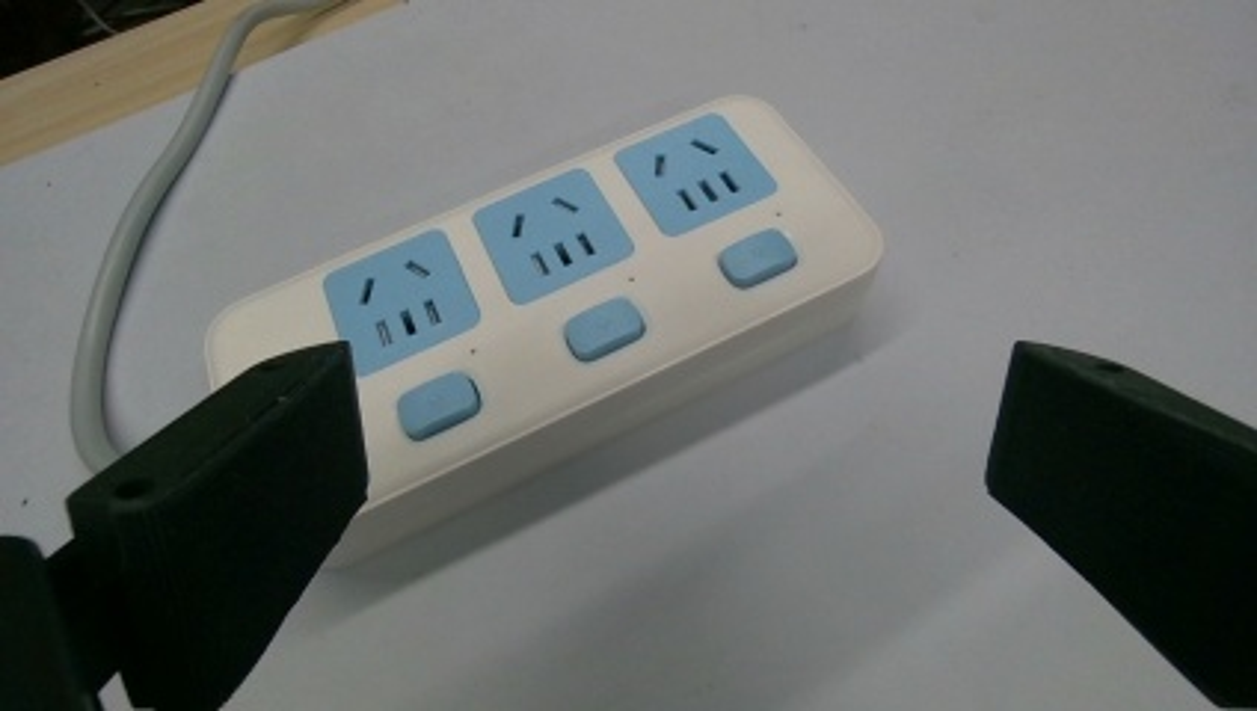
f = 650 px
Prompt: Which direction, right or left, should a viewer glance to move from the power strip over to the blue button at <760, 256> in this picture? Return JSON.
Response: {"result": "right"}

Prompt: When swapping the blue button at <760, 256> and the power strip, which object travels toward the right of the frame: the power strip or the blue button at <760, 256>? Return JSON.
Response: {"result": "the power strip"}

